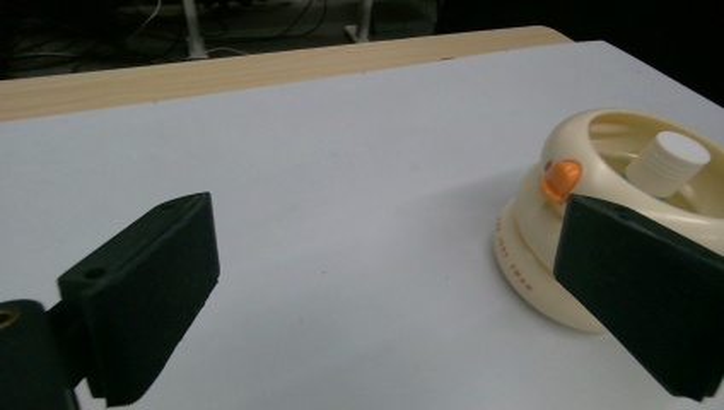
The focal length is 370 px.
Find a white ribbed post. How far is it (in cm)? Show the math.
Location: (666, 163)
Endpoints: (647, 147), (686, 182)
Size in the image = sqrt((686 - 647)^2 + (182 - 147)^2) = 52 px
Real size ≈ 2.5 cm
Distance from the camera = focal length * real size / size in the image = 370 * 2.5 / 52 = 17.8 cm
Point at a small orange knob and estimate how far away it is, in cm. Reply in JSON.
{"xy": [562, 180], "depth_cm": 17.5}
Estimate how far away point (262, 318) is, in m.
0.204
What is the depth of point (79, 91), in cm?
33.6
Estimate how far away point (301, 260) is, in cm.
23.1
